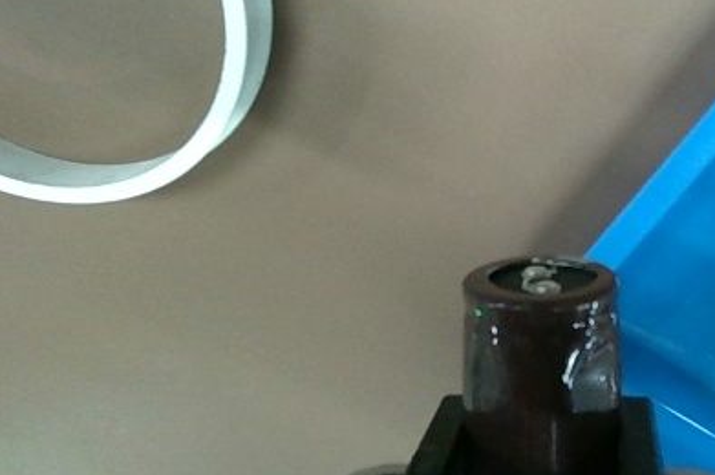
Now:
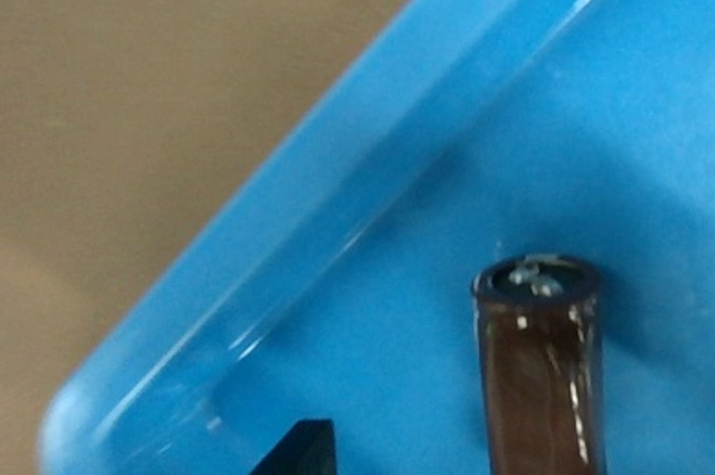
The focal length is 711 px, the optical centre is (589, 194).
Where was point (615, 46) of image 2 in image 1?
out of view
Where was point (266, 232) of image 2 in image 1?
[631, 239]
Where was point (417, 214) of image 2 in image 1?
[682, 211]
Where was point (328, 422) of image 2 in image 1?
on the gripper
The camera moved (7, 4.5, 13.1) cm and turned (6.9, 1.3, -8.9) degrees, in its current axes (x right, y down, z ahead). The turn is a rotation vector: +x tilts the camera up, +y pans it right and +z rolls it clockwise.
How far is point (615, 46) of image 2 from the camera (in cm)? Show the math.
In image 1: out of view, so can't triangulate
Depth by eye ≈ 15.9 cm
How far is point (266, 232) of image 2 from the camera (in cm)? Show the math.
In image 1: (631, 239)
Lens distortion: small
With the camera's turn undone = (631, 239) rotated by (-6.9, -1.3, 8.9) degrees = (601, 330)
Shift in x = 601 − 266 = 335 px
Pixels from centre = 601 − 589 = 12 px
Depth = (focal length × move right − pixels from centre × move ahead) ÷ shift = (711 × 7 − 12 × 13.1) ÷ 335 = (4977 − 157.2) ÷ 335 = 4819.8 ÷ 335 = 14.4 cm
